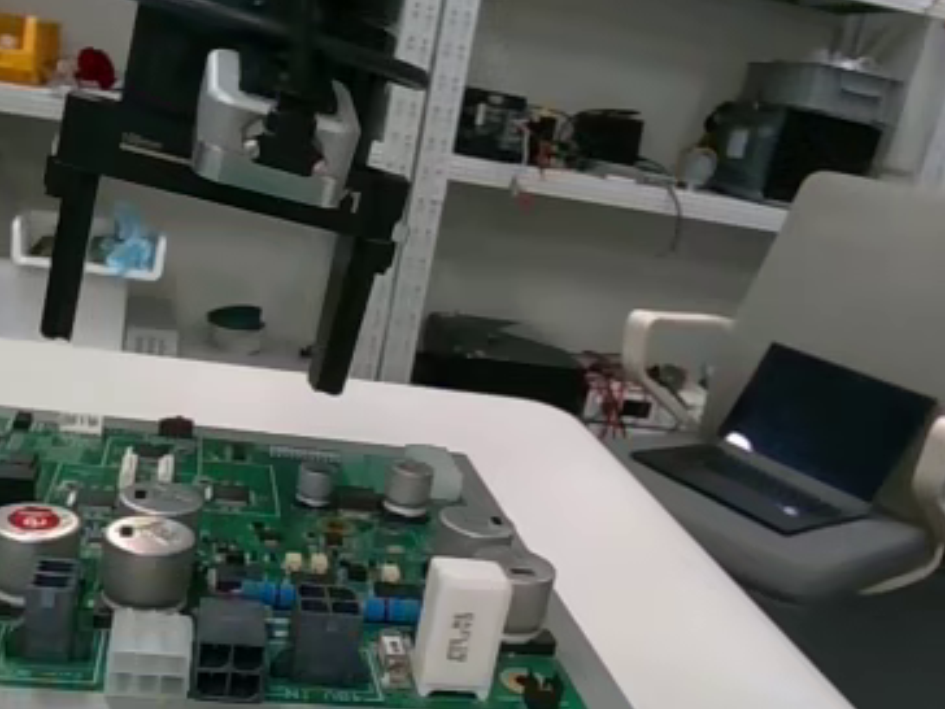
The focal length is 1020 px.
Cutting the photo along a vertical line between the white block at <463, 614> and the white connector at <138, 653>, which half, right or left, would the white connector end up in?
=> left
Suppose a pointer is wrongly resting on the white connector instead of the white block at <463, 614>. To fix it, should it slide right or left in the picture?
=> right
